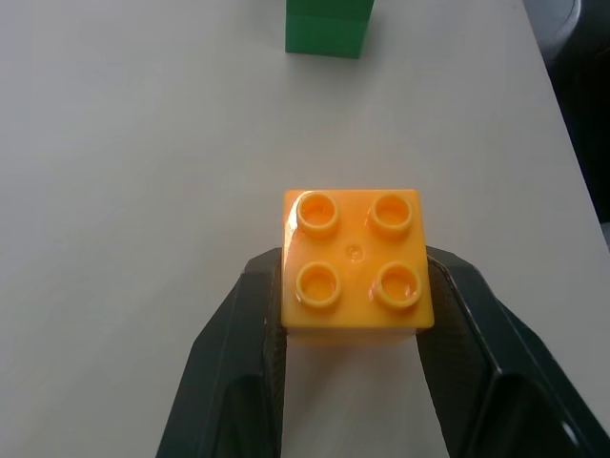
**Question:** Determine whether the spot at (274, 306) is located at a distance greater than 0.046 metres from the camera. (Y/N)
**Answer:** Y.

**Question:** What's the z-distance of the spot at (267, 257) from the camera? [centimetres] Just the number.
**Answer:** 9.3

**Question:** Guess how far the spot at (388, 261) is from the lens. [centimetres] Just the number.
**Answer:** 8.2

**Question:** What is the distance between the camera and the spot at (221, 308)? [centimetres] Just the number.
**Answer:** 7.1

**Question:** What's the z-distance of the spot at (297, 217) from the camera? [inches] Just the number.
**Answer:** 3.3

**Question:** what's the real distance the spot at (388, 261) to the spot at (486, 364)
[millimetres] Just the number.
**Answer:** 29

